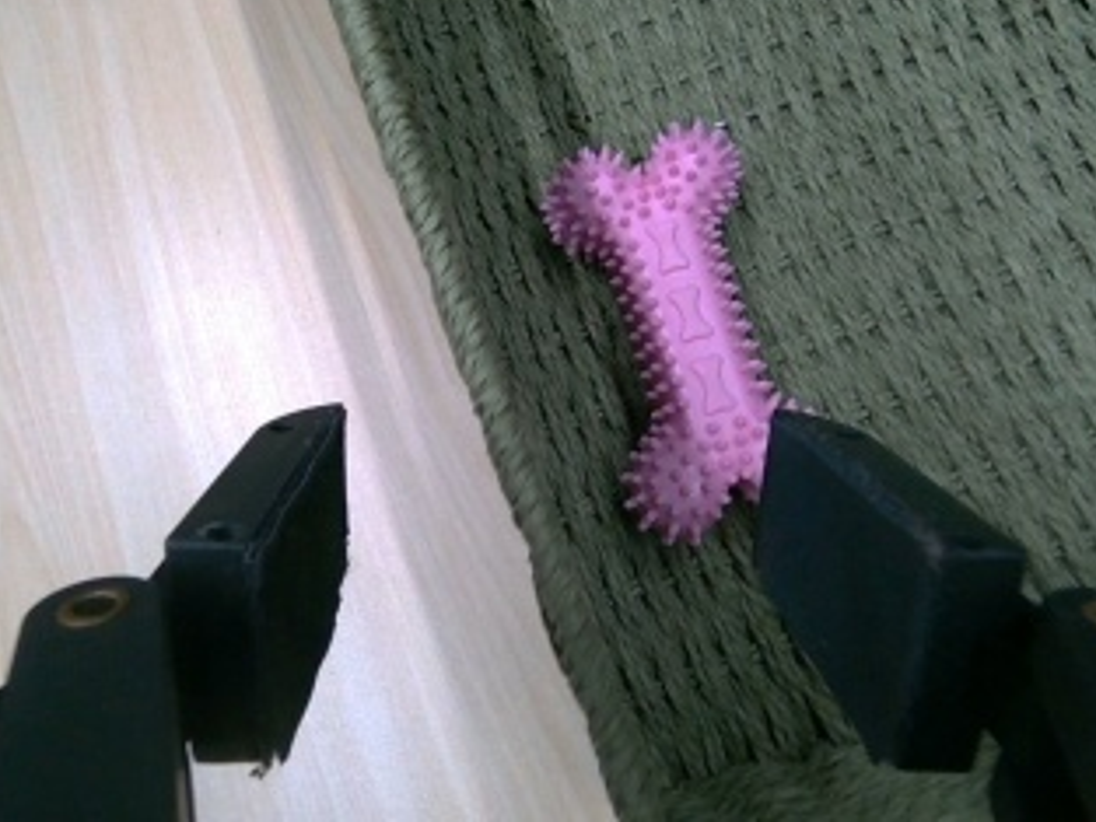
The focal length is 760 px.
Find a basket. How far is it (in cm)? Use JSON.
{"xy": [964, 194], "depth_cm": 23.3}
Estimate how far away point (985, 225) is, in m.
0.23
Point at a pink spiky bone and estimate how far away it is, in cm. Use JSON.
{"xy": [684, 334], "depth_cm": 20.7}
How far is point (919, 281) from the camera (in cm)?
23.1
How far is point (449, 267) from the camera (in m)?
0.13
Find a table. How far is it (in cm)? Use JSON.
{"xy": [54, 246], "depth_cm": 27.9}
